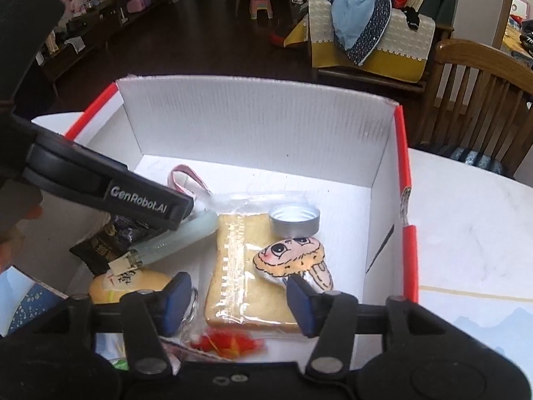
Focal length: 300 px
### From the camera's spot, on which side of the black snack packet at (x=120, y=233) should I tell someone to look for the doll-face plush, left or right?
right

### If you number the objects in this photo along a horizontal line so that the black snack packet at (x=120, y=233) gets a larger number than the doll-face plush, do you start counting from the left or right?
right

